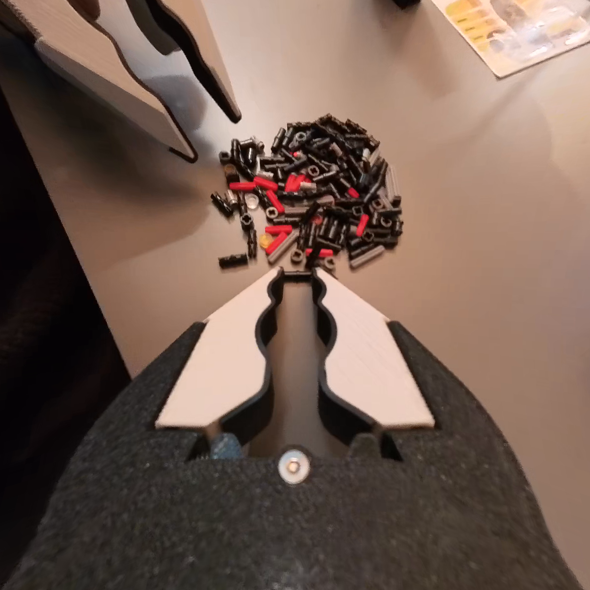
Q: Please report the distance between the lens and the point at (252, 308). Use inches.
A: That's 4.1 inches.
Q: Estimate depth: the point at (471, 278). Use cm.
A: Its depth is about 16.5 centimeters.
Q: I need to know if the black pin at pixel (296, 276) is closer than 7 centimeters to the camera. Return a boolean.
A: False
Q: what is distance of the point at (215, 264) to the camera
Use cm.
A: Estimated at 15.5 centimeters.
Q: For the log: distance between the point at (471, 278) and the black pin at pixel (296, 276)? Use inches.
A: 4.3 inches or so.
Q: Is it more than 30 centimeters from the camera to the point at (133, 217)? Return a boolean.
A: False
